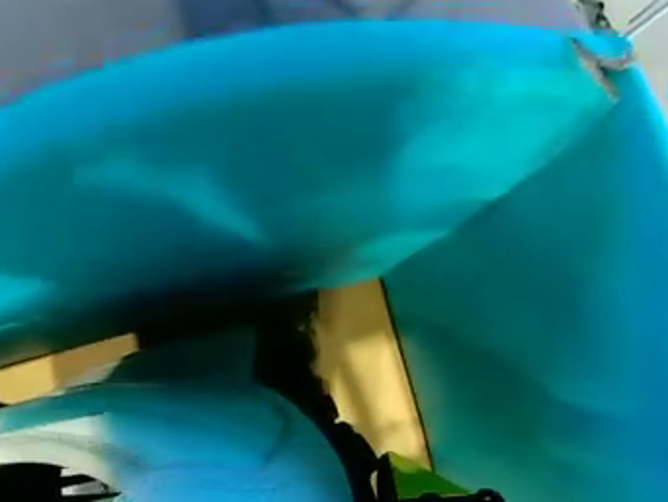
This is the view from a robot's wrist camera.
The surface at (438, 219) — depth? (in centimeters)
9.5 centimeters
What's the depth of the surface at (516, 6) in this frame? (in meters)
0.240 meters
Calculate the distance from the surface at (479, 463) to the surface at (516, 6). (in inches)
11.4 inches
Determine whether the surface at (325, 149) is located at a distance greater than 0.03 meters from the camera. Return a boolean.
true
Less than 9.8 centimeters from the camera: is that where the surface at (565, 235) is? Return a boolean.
true
